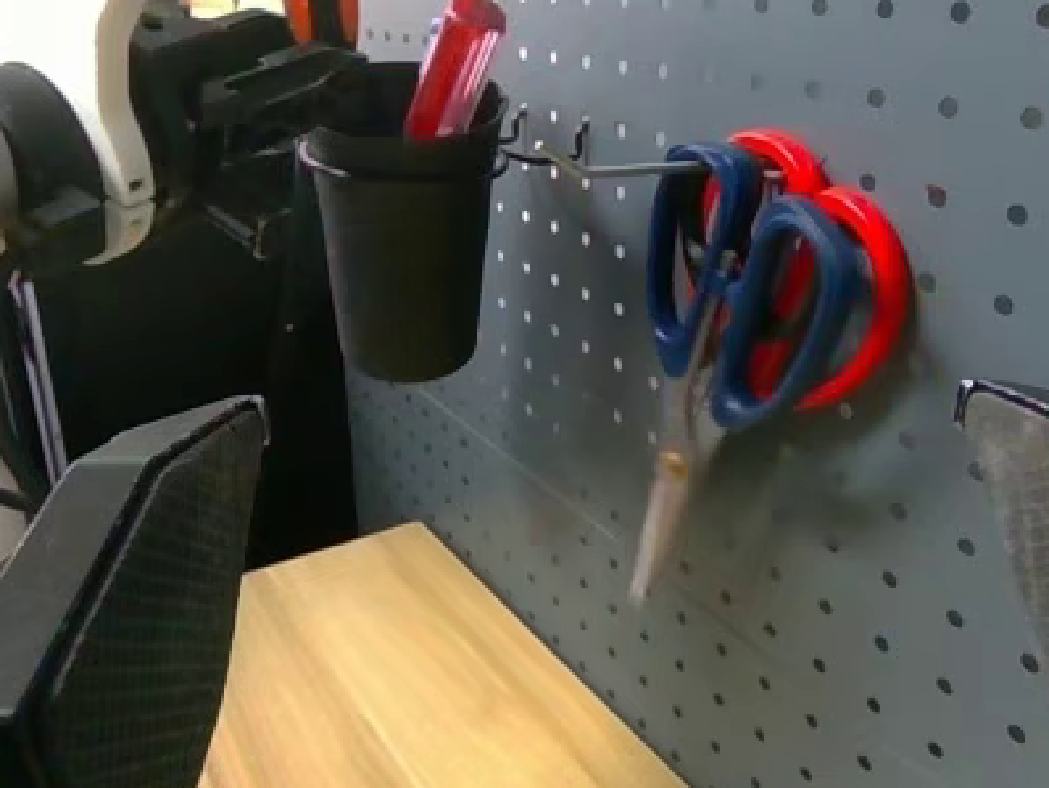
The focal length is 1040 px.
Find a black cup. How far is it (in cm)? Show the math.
Position in the image: (404, 204)
Edge pixels: (322, 222), (486, 222)
Span in the image = 486 - 322 = 164 px
Physical span ≈ 6.2 cm
Distance = focal length · physical span / span in the image = 1040 · 6.2 / 164 = 39.3 cm
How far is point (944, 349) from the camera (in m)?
0.283
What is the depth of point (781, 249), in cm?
31.1
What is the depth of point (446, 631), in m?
0.543
